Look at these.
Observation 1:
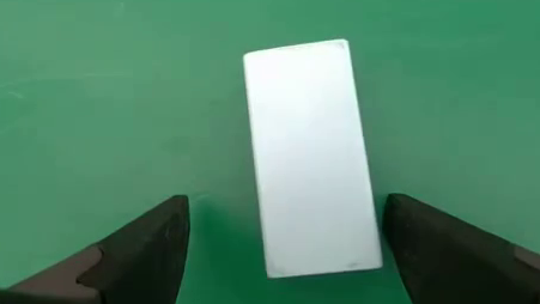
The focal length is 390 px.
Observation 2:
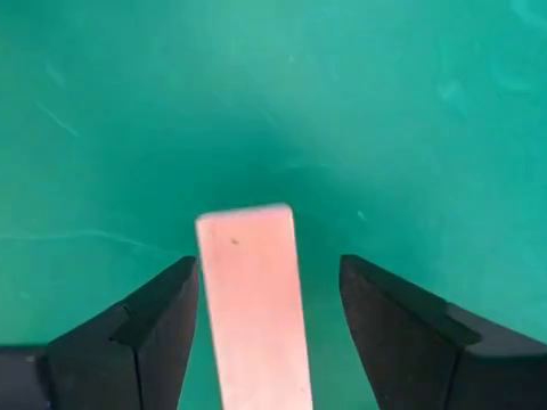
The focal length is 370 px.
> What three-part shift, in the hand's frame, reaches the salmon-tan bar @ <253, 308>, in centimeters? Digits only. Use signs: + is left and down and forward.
[0.4, 0.9, -0.6]
